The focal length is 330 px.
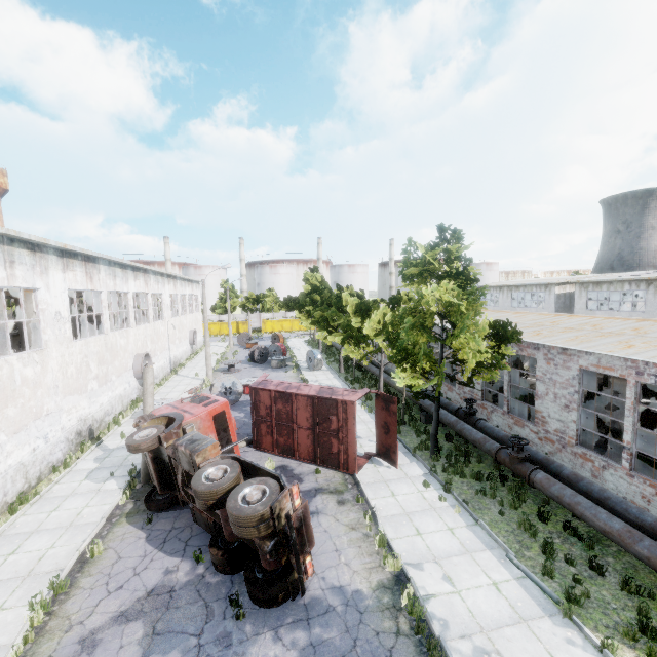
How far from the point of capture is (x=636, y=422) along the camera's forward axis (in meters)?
10.9

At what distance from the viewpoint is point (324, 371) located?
31.9 metres

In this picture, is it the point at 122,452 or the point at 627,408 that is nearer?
the point at 627,408

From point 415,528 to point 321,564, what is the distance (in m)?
3.18

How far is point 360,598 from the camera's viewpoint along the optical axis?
314 inches

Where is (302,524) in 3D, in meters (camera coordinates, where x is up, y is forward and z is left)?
(-4.86, 8.16, 0.65)

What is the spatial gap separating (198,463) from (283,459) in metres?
6.01

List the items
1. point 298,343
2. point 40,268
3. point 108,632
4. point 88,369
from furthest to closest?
point 298,343
point 88,369
point 40,268
point 108,632

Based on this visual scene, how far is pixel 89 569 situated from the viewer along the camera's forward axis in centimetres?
909

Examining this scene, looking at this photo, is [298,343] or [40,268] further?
[298,343]

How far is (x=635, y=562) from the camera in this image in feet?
28.9

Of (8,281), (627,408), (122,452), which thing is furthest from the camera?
(122,452)

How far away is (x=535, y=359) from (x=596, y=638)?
26.9m

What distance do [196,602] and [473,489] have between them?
9.64m

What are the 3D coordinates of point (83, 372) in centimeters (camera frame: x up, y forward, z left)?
(-228, 1714, 1278)

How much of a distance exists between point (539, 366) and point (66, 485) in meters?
20.6

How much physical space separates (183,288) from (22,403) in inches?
1119

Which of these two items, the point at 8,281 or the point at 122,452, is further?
the point at 122,452

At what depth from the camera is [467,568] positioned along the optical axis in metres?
8.77

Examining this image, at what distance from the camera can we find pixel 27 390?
42.8 feet

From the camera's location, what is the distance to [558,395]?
44.8 ft

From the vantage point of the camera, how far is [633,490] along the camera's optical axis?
1099 cm

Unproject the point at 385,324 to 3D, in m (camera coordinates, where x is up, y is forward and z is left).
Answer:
(0.21, 19.09, -3.31)
